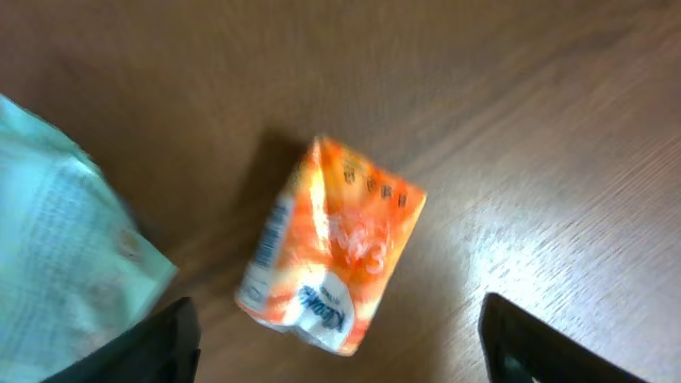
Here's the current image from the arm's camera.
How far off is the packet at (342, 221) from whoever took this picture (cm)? 13.6 centimetres, roughly.
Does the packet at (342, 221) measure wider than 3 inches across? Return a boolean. False
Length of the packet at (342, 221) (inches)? It measures roughly 3.0 inches.
